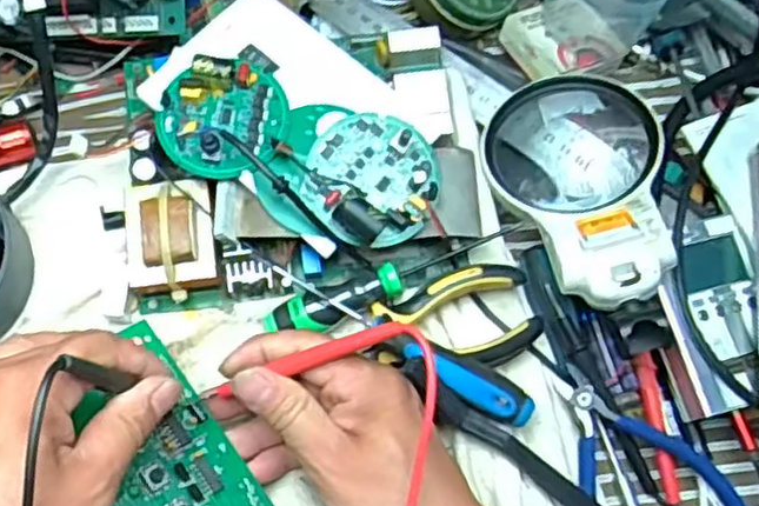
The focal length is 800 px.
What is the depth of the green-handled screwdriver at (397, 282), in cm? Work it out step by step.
Opposite edges: (267, 322), (514, 265)
Actual span across the view ≈ 13.8 cm
Span in pixels = √((514 - 267)² + (322 - 265)²) = 253 px
Depth = focal length · actual span / span in pixels = 800 · 13.8 / 253 = 43.6 cm
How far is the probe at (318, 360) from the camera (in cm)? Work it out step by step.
Opposite edges: (211, 395), (422, 346)
Actual span across the view ≈ 10.2 cm
Span in pixels = √((422 - 211)² + (395 - 346)²) = 217 px
Depth = focal length · actual span / span in pixels = 800 · 10.2 / 217 = 37.6 cm
